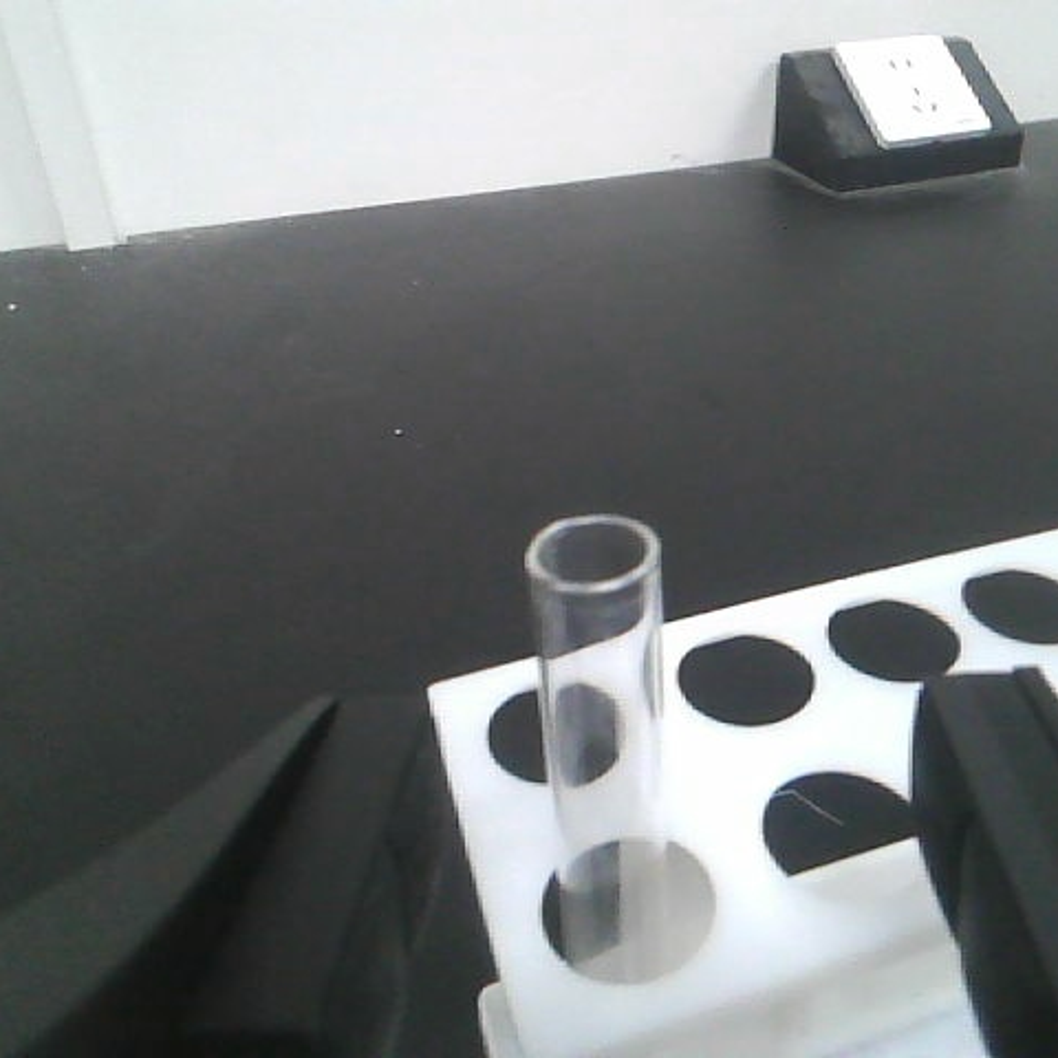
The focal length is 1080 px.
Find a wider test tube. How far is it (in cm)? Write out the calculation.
Pixel: (594, 567)
Opposite edges: (545, 752), (660, 744)
Span in pixels = √((660 − 545)² + (752 − 744)²) = 115 px
True span ≈ 1.5 cm
Distance from the camera = focal length × true span ÷ span in pixels = 1080 × 1.5 ÷ 115 = 14.1 cm
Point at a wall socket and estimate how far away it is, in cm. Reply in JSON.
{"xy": [907, 82], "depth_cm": 72.8}
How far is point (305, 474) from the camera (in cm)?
41.5
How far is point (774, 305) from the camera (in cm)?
55.3
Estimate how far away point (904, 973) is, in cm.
20.3
